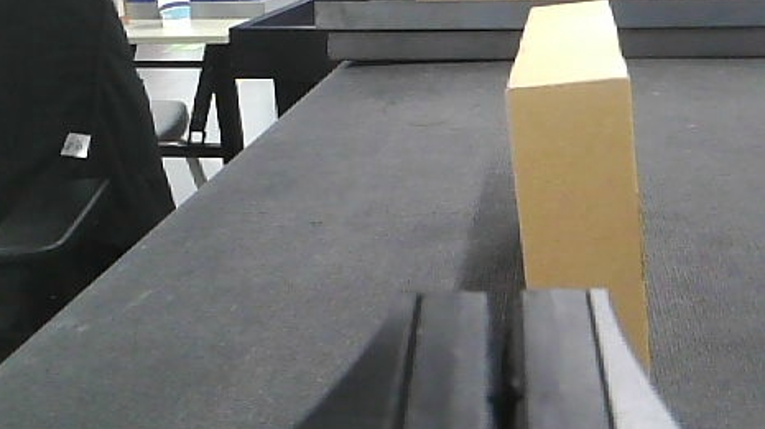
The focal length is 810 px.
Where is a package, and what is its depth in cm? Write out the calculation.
Pixel: (570, 83)
Edges: (518, 191), (637, 181)
Apparent span = sqrt((637 - 518)**2 + (191 - 181)**2) = 119 px
Real span ~ 5.2 cm
Depth = focal length * real span / apparent span = 810 * 5.2 / 119 = 35.4 cm
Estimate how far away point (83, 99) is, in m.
1.056
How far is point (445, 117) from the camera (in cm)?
81.3
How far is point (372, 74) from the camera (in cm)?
100.5
